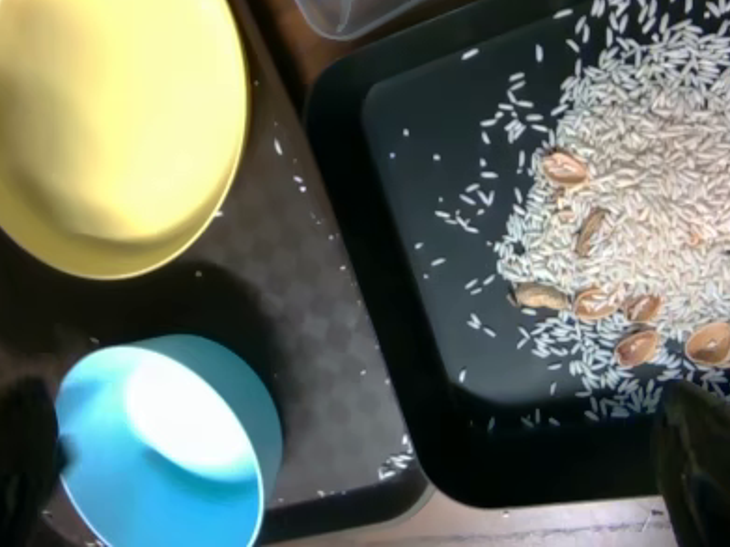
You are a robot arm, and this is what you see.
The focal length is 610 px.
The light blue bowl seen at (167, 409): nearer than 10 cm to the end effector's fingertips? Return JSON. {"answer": false}
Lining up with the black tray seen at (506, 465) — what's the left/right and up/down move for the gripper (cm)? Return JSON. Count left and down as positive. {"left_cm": -6.9, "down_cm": 13.9}
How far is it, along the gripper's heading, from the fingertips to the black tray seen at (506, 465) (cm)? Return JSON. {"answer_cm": 12.0}
